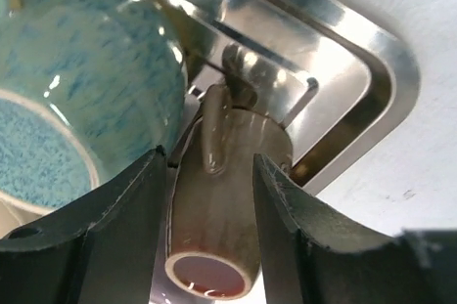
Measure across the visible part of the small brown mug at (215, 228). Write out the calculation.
Physical size: about 9.5 cm
Edge pixels: (196, 294), (250, 111)
Size in pixels = sqrt((250 - 196)^2 + (294 - 111)^2) = 191 px
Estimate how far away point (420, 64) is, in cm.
18.2
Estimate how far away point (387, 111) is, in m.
0.191
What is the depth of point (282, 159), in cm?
20.5
